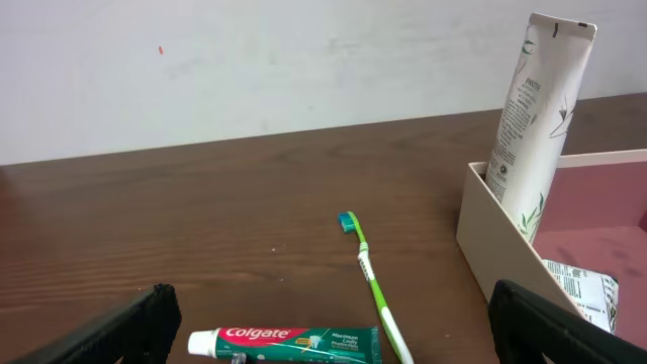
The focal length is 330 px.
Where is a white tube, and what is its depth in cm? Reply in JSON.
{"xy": [558, 41], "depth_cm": 20.6}
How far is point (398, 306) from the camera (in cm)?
28.6
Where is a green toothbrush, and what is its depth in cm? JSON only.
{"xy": [349, 221], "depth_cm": 37.5}
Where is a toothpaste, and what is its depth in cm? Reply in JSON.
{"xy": [321, 345], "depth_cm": 24.3}
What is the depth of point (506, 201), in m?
0.253
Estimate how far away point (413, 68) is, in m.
0.580
